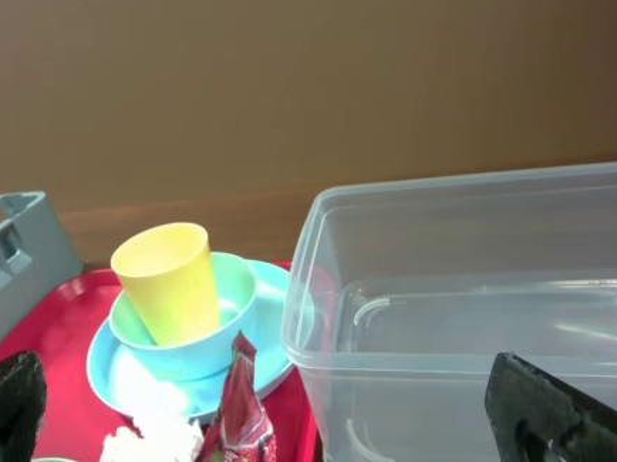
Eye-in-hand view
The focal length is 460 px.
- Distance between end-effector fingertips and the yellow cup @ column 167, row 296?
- Roughly 24.4 centimetres
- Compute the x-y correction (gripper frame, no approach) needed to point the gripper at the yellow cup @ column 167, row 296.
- Left 7.1 centimetres; down 12.4 centimetres
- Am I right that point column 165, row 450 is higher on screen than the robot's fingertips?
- No
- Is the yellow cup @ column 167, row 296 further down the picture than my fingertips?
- No
